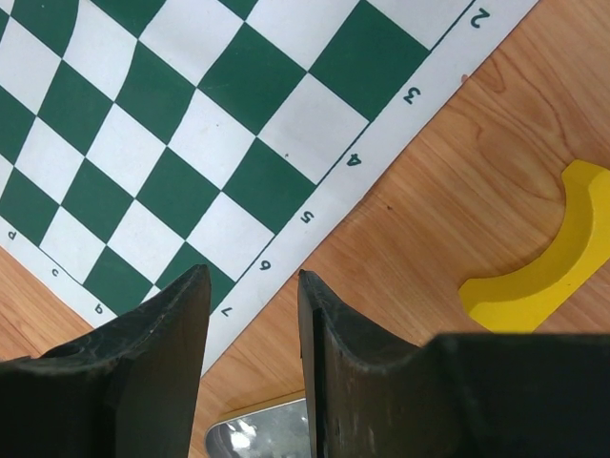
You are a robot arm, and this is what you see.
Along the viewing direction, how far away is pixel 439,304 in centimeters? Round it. 21 centimetres.
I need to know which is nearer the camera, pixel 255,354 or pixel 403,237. Pixel 403,237.
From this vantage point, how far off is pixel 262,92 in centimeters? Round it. 19 centimetres.
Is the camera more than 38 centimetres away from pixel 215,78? No.
